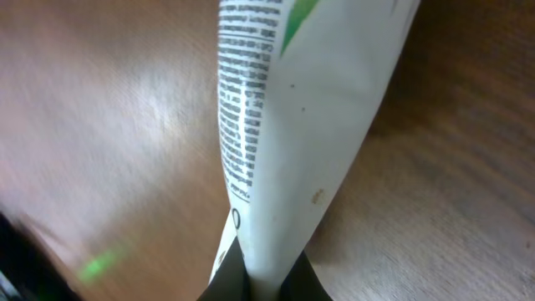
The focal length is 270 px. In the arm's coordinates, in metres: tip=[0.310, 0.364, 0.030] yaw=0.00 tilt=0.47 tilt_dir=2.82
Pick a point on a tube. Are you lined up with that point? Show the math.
Tube: at (309, 53)
Where the gripper would land: (298, 205)
Gap right in the image ≈ 0.018 m
Gap up in the image ≈ 0.063 m
Image right, in the arm's axes = (cos(yaw), sin(yaw)) = (cos(0.00), sin(0.00)) = (1.000, 0.000)
Image up, in the arm's axes = (-sin(yaw), cos(yaw)) = (0.000, 1.000)
Move = gap right × image right + gap up × image up = 0.018 × (1.000, 0.000) + 0.063 × (0.000, 1.000) = (0.018, 0.063) m
Target = tip + move = (0.310, 0.364) + (0.018, 0.063) = (0.328, 0.427) m
Distance to move = √(0.018² + 0.063²) = 0.066 m
Lined up (within 0.02 m)? 0.066 ≥ 0.02, so no
